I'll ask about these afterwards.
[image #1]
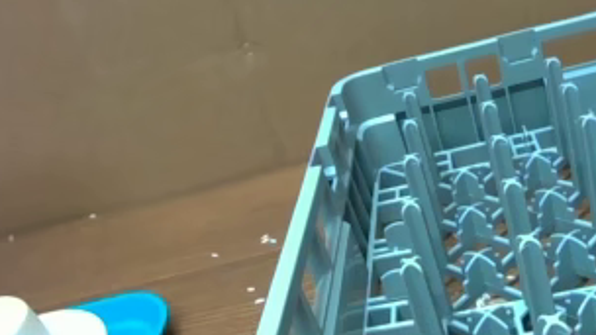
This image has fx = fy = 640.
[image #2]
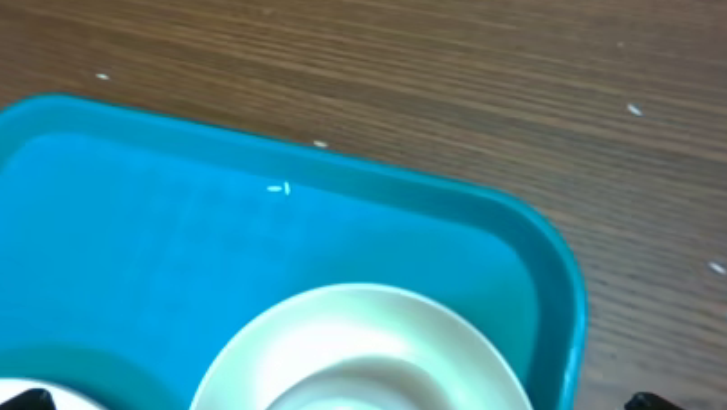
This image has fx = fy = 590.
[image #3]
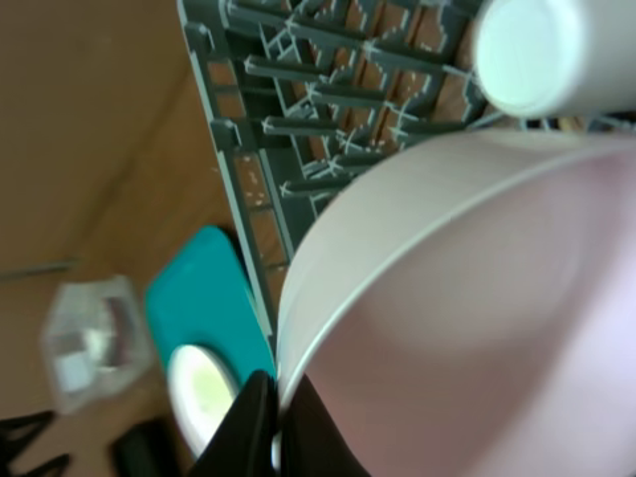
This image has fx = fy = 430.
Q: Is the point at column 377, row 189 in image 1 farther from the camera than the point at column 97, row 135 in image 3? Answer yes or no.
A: No
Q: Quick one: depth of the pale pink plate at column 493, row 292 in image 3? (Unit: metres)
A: 0.153 m
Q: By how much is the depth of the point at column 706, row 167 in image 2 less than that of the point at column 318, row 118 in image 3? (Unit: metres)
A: 0.148 m
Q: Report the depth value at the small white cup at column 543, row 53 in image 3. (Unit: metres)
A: 0.179 m
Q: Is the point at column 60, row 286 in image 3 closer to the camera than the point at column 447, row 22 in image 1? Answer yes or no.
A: No
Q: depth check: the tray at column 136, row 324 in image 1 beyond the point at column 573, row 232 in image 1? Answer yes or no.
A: Yes
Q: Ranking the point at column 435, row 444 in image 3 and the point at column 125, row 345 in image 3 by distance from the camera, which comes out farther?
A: The point at column 125, row 345 in image 3
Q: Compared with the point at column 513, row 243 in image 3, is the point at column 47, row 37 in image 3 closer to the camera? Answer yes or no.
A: No
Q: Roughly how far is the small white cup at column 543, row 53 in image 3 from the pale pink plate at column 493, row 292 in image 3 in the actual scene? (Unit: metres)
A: 0.100 m
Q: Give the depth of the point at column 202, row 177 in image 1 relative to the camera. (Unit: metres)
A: 0.679 m
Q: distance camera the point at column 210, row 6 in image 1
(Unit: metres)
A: 0.591 m
